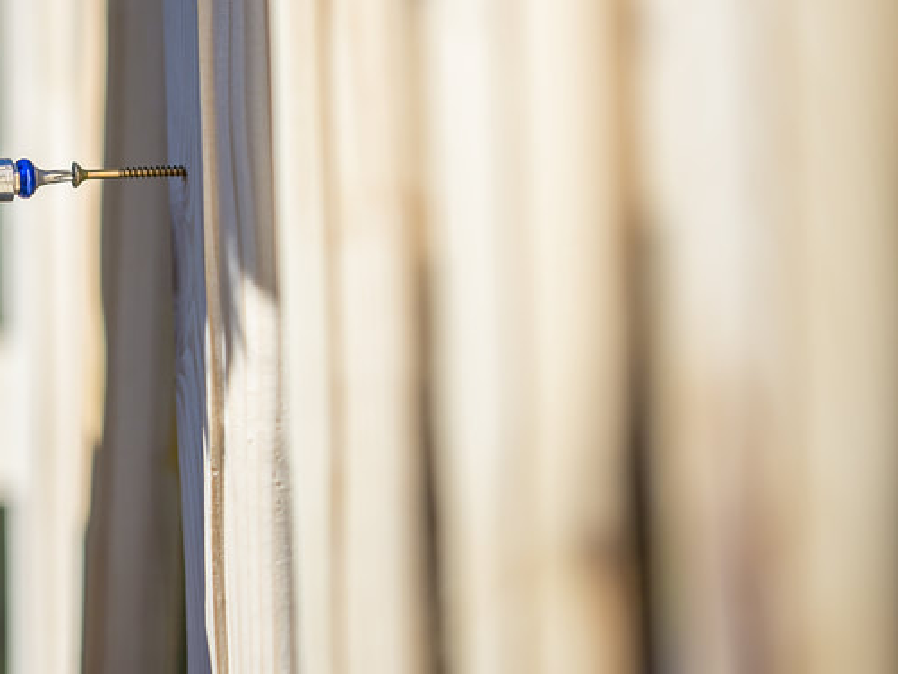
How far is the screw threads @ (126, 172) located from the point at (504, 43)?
5 inches
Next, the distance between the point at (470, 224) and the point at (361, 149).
1 inch
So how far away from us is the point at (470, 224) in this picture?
13 inches
